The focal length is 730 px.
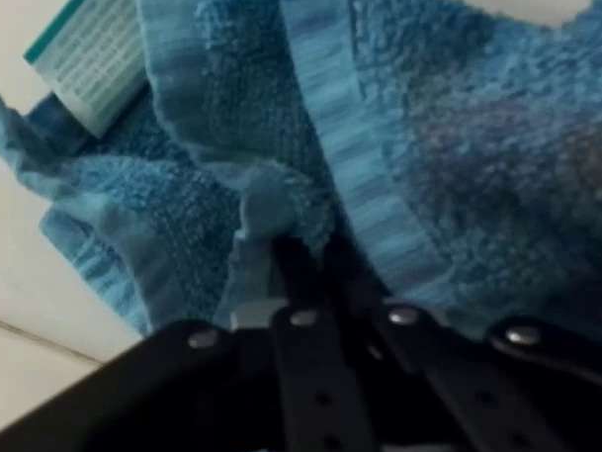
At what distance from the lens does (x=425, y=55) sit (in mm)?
157

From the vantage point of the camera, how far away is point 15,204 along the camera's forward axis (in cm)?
18.9

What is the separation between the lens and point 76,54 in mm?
165

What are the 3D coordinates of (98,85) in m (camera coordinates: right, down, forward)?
(-0.048, -0.033, 0.166)

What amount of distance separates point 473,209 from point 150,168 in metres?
0.070

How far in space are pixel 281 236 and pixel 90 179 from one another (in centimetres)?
4.6

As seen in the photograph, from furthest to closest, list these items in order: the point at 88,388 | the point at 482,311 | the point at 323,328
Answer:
1. the point at 482,311
2. the point at 323,328
3. the point at 88,388

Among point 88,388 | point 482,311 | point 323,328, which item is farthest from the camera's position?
point 482,311

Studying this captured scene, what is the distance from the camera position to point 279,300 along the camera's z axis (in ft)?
0.509

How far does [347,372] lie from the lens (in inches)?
4.23

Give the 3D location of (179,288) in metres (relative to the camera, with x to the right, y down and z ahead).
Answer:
(-0.028, 0.014, 0.163)

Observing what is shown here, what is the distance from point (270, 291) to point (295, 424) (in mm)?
65

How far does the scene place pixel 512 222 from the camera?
0.150 metres

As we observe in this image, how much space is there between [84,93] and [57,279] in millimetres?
55

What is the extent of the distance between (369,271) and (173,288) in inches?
1.71

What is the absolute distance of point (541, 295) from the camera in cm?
15.0

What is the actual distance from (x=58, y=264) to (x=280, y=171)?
0.070m

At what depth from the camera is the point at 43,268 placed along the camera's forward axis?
0.626ft

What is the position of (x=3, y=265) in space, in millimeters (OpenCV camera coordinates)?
(-82, 11, 192)

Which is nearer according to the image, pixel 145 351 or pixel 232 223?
pixel 145 351

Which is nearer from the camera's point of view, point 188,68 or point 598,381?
point 598,381

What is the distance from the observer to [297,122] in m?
0.169
